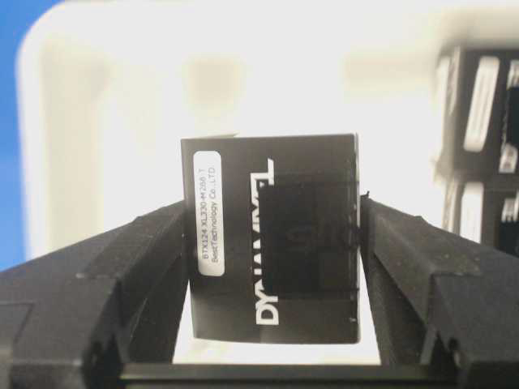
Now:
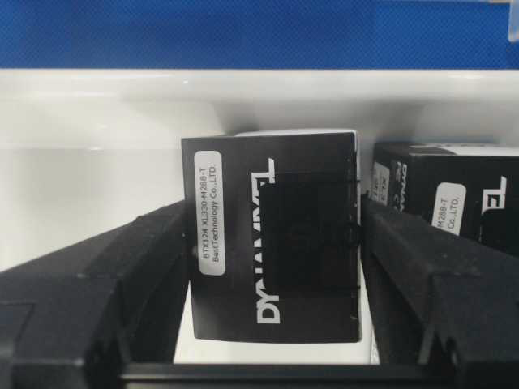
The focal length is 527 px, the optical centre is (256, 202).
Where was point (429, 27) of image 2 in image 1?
out of view
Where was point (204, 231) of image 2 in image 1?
moved
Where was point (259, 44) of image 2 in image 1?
out of view
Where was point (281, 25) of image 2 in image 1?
out of view
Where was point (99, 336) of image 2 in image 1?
on the gripper
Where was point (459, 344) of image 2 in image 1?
on the gripper
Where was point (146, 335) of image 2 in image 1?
on the gripper
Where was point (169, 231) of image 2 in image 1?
on the gripper
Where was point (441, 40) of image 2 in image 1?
out of view
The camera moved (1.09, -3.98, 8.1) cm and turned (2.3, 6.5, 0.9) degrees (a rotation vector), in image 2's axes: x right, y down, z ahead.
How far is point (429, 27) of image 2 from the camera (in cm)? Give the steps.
Match in image 1: out of view, so can't triangulate
Depth by eye: about 20.3 cm
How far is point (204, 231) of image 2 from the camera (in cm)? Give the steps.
Match in image 1: it moved, so can't triangulate
Depth by eye: about 13.6 cm
